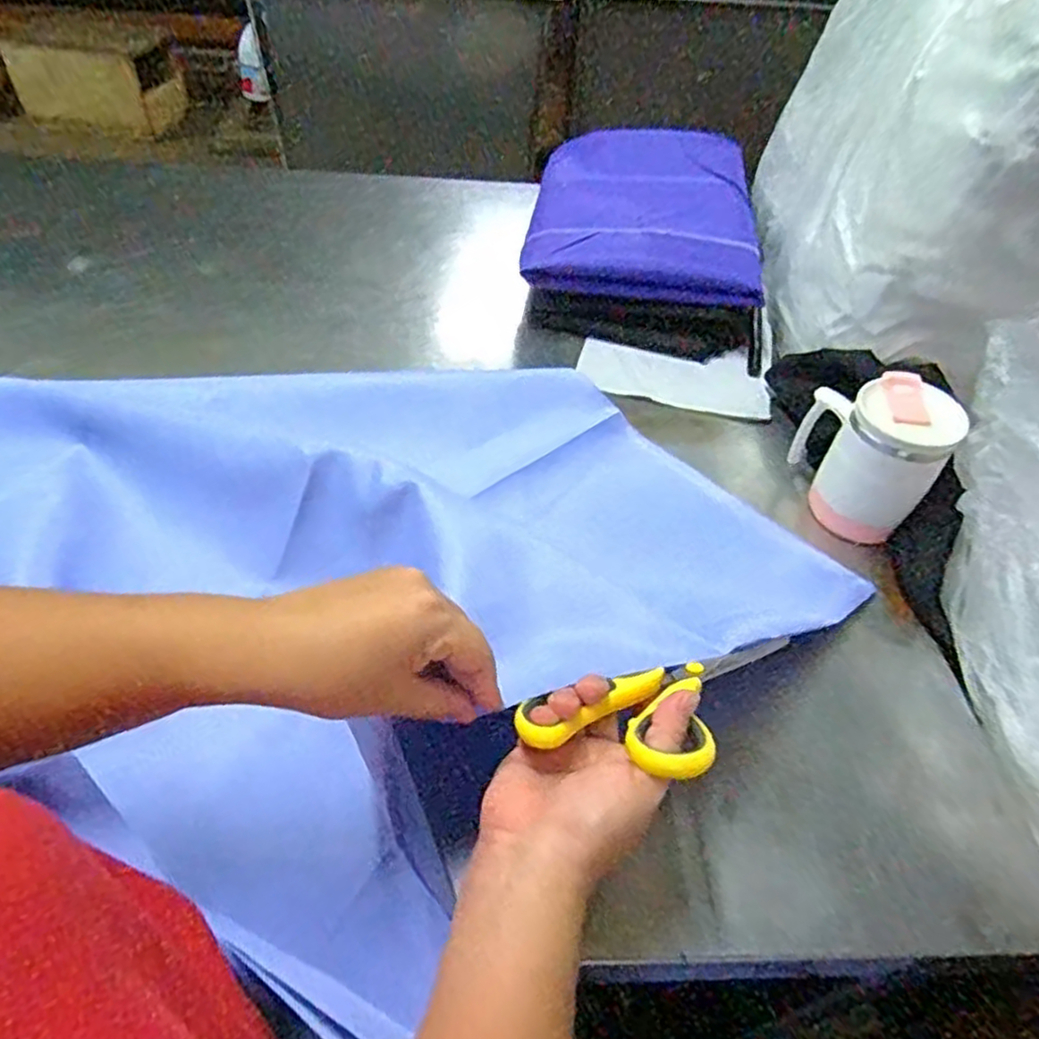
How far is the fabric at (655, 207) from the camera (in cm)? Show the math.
Opposite edges: (521, 249), (760, 248)
Physical size ≈ 30.1 cm
Size in pixels = √((760 − 521)² + (249 − 248)²) = 239 px
Focal length ≈ 710 px
Distance = focal length × physical size / size in pixels = 710 × 30.1 / 239 = 89.4 cm
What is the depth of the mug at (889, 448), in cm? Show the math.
Opposite edges: (919, 376), (820, 524)
Physical size ≈ 16.2 cm
Size in pixels = √((919 − 820)² + (524 − 376)²) = 178 px
Distance = focal length × physical size / size in pixels = 710 × 16.2 / 178 = 64.6 cm
